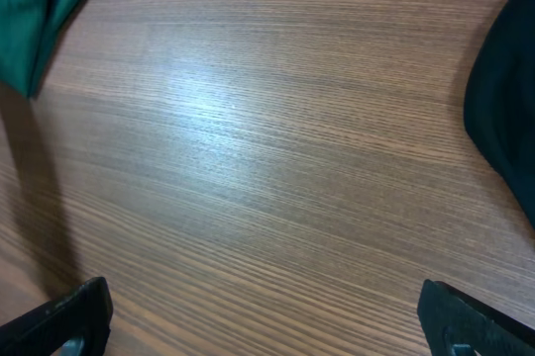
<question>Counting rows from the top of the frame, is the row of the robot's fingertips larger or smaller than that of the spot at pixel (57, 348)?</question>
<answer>smaller</answer>
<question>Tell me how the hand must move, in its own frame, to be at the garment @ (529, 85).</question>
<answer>right by 177 mm, up by 38 mm, forward by 156 mm</answer>
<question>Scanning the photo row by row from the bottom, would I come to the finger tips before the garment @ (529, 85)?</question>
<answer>yes</answer>
